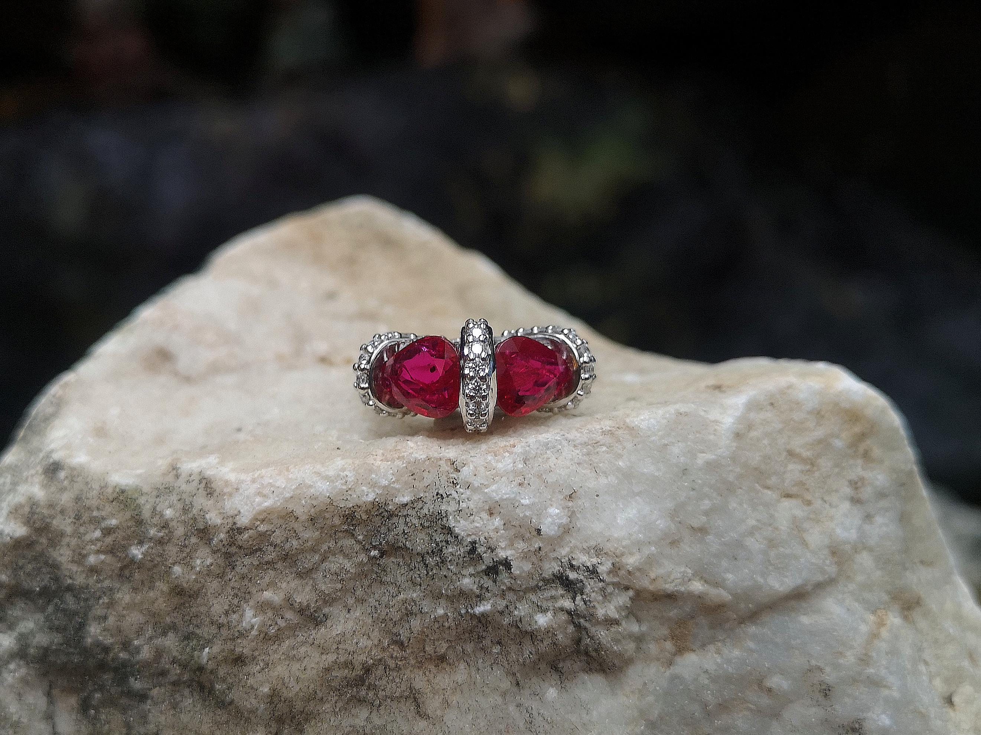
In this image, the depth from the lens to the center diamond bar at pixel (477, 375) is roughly 73 mm.
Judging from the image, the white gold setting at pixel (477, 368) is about 19 mm long.
